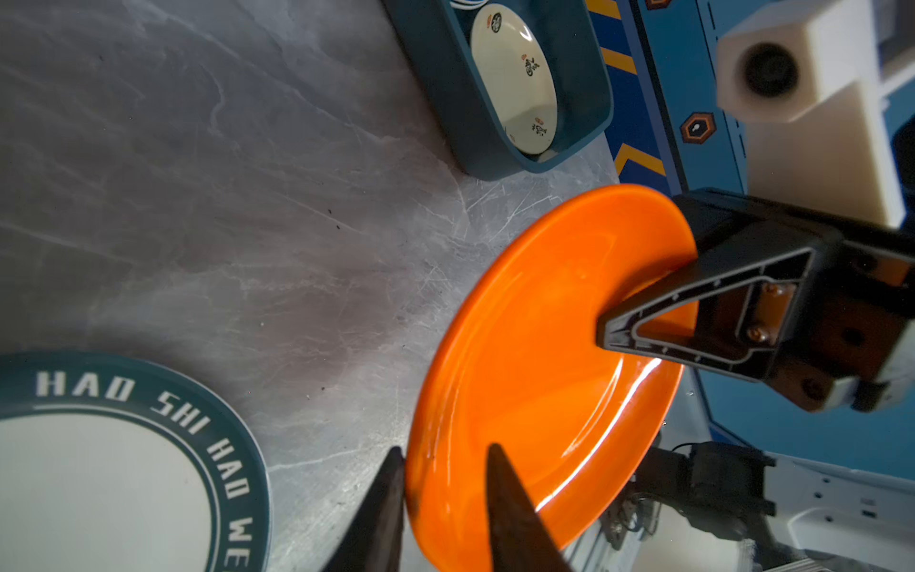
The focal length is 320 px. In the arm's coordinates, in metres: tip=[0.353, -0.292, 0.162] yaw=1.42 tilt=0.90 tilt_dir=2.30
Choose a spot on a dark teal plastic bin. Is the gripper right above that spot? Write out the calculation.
Dark teal plastic bin: at (446, 84)
Where the gripper would land: (440, 459)
Offset right in the picture ≈ 0.080 m
Offset up in the picture ≈ 0.230 m
Picture right, in the arm's axes = (cos(yaw), sin(yaw)) = (cos(1.42), sin(1.42)) = (0.150, 0.989)
Picture up, in the arm's axes = (-sin(yaw), cos(yaw)) = (-0.989, 0.150)
Move = offset right · picture right + offset up · picture up = 0.080 · (0.150, 0.989) + 0.230 · (-0.989, 0.150) = (-0.215, 0.114) m
Target = tip + move = (0.353, -0.292) + (-0.215, 0.114) = (0.138, -0.178) m
Length of the move = √((-0.215)² + 0.114²) = 0.243 m
Lined up (within 0.02 m)? 0.243 ≥ 0.02, so no
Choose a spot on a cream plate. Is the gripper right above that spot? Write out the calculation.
Cream plate: at (515, 74)
Where the gripper would land: (440, 459)
Offset right in the picture ≈ 0.207 m
Offset up in the picture ≈ 0.325 m
Picture right, in the arm's axes = (cos(yaw), sin(yaw)) = (cos(1.42), sin(1.42)) = (0.150, 0.989)
Picture up, in the arm's axes = (-sin(yaw), cos(yaw)) = (-0.989, 0.150)
Move = offset right · picture right + offset up · picture up = 0.207 · (0.150, 0.989) + 0.325 · (-0.989, 0.150) = (-0.290, 0.253) m
Target = tip + move = (0.353, -0.292) + (-0.290, 0.253) = (0.063, -0.039) m
Length of the move = √((-0.290)² + 0.253²) = 0.385 m
Lined up (within 0.02 m)? 0.385 ≥ 0.02, so no
